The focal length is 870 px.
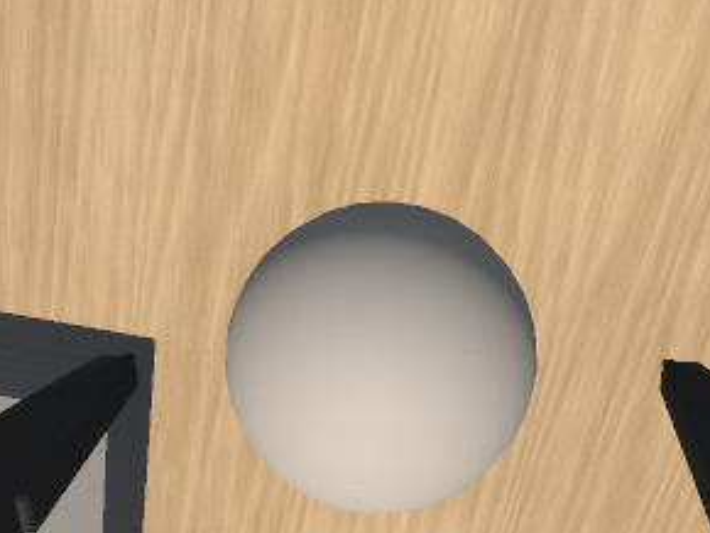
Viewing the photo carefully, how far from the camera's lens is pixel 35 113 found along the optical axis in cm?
12.7

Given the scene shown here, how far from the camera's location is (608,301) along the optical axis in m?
0.129

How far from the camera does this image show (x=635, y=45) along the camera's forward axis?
0.113 metres

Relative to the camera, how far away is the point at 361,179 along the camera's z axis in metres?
0.125

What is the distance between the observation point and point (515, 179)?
12.2 cm

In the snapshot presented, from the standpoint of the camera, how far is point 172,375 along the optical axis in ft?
0.470

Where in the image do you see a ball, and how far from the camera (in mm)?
(380, 358), 94 mm

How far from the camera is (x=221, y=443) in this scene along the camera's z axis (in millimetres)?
148
